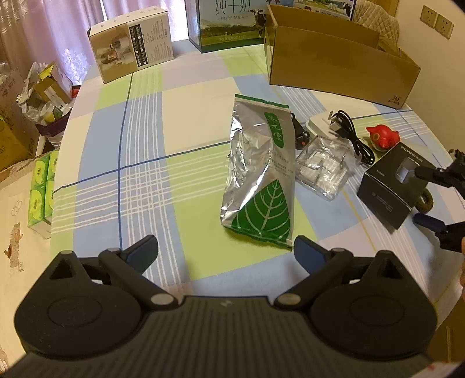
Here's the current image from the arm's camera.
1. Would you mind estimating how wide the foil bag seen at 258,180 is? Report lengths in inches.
To fit around the foil bag seen at 258,180, the fingers should spread 3.1 in.
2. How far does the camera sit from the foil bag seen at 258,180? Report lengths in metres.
The distance from the camera to the foil bag seen at 258,180 is 0.217 m.
